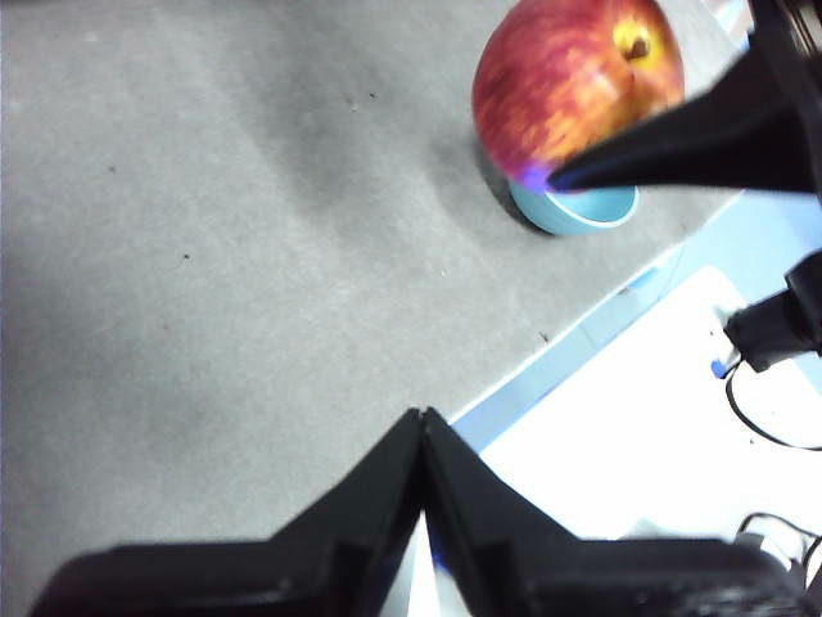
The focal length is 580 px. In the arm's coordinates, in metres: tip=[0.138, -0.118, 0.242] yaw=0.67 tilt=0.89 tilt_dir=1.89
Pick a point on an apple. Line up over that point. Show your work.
Apple: pixel (572, 70)
Spot straight below the gripper: (248, 543)
Gap right in the image ≈ 0.060 m
Gap up in the image ≈ 0.144 m
Image right, in the arm's axes = (cos(yaw), sin(yaw)) = (cos(0.67), sin(0.67)) = (0.784, 0.621)
Image up, in the arm's axes = (-sin(yaw), cos(yaw)) = (-0.621, 0.784)
Move = gap right · image right + gap up · image up = 0.060 · (0.784, 0.621) + 0.144 · (-0.621, 0.784) = (-0.042, 0.150) m
Goal = tip + move = (0.138, -0.118) + (-0.042, 0.150) = (0.096, 0.032) m
Length of the move = √((-0.042)² + 0.150²) = 0.156 m
Lined up before moving (within 0.02 m)? 0.156 ≥ 0.02, so no
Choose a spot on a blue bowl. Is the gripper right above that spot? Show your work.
Blue bowl: pixel (592, 211)
Spot straight below the gripper: (248, 543)
Gap right in the image ≈ 0.251 m
Gap up in the image ≈ 0.272 m
Image right, in the arm's axes = (cos(yaw), sin(yaw)) = (cos(0.67), sin(0.67)) = (0.784, 0.621)
Image up, in the arm's axes = (-sin(yaw), cos(yaw)) = (-0.621, 0.784)
Move = gap right · image right + gap up · image up = 0.251 · (0.784, 0.621) + 0.272 · (-0.621, 0.784) = (0.028, 0.369) m
Goal = tip + move = (0.138, -0.118) + (0.028, 0.369) = (0.166, 0.251) m
Length of the move = √(0.028² + 0.369²) = 0.370 m
Lined up (within 0.02 m)? 0.370 ≥ 0.02, so no
